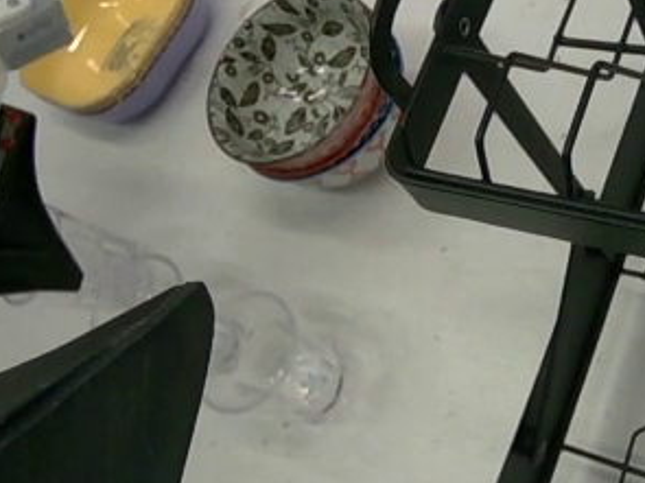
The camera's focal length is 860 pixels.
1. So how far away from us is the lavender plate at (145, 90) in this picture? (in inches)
26.0
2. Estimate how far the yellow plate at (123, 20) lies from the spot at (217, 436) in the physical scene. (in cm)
37.0
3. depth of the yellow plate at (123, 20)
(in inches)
28.7
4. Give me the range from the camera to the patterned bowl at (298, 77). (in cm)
54.9
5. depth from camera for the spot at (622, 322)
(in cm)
41.0
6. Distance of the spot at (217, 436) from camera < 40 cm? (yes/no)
No.
